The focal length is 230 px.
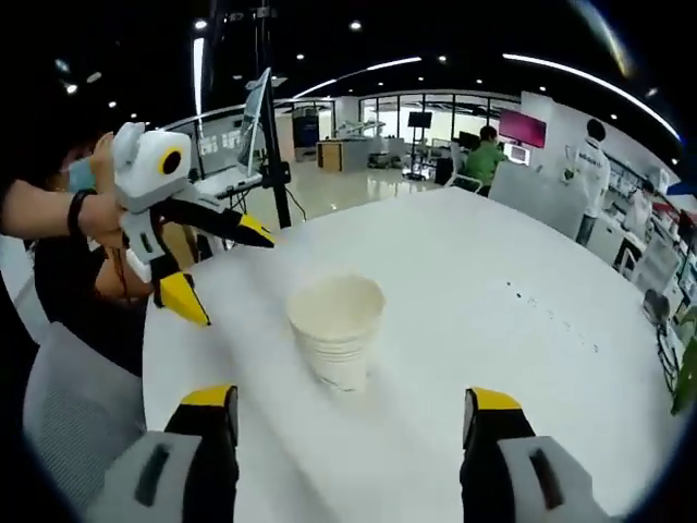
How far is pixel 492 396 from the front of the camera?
79 millimetres

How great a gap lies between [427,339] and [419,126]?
409.3cm

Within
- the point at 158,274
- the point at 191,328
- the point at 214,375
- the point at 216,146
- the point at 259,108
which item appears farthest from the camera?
the point at 216,146

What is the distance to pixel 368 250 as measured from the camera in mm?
469

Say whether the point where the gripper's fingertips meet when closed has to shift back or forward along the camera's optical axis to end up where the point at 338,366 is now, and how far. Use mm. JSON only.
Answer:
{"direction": "forward", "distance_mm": 47}

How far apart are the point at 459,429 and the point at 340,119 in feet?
21.115

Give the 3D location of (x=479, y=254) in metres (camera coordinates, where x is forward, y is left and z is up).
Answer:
(0.453, -0.291, 0.058)

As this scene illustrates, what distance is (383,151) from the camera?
4.430 meters

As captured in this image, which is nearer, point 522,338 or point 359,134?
point 522,338

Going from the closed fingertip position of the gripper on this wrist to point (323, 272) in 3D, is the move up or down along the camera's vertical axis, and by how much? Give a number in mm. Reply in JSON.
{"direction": "up", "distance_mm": 68}

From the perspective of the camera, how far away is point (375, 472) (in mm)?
157

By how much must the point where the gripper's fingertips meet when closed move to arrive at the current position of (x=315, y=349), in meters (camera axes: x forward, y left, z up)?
(0.033, 0.036, 0.005)

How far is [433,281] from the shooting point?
38.0 cm

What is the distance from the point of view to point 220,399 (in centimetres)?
8.1

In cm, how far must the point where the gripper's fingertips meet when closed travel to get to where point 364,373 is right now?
7.9

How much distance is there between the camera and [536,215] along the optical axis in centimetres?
66.2

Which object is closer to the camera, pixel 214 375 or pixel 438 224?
pixel 214 375

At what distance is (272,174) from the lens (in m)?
0.550

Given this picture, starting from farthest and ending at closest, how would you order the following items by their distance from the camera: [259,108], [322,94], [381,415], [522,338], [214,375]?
[322,94]
[259,108]
[522,338]
[214,375]
[381,415]

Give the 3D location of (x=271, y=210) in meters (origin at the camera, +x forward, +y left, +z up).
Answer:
(2.765, 1.011, 0.902)

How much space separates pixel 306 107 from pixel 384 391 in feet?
21.367

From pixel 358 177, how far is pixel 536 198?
382.2 centimetres

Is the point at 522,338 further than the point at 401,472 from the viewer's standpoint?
Yes

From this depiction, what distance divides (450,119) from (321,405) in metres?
5.682

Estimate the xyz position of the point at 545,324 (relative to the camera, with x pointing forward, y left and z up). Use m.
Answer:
(0.279, -0.331, -0.074)

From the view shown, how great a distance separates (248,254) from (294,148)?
5.751 metres

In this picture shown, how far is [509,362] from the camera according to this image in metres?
0.238
